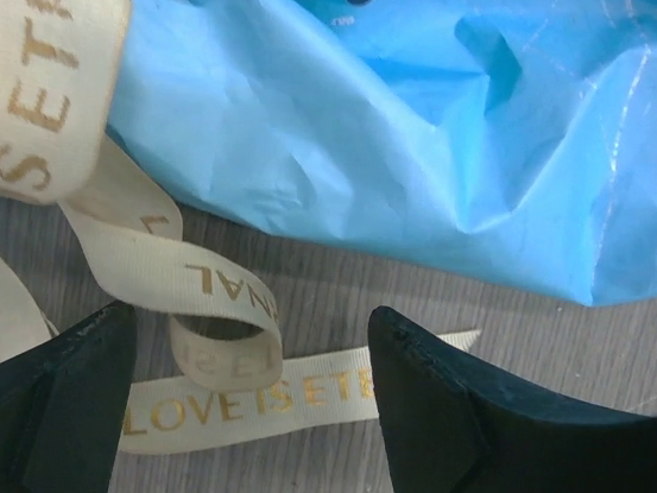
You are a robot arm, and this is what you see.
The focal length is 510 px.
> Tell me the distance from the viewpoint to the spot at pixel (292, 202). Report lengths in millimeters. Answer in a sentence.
The spot at pixel (292, 202) is at a depth of 125 mm.
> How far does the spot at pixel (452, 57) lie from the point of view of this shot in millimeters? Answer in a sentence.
Judging by eye, the spot at pixel (452, 57) is 140 mm from the camera.
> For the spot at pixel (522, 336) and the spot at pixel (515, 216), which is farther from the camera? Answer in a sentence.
Between the spot at pixel (515, 216) and the spot at pixel (522, 336), the one that lies farther from the camera is the spot at pixel (522, 336).
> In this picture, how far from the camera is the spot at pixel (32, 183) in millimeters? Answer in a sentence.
The image puts the spot at pixel (32, 183) at a depth of 87 mm.
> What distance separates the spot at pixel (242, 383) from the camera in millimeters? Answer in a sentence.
The distance between the lens and the spot at pixel (242, 383) is 162 mm.
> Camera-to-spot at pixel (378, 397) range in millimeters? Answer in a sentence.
The camera is separated from the spot at pixel (378, 397) by 142 mm.
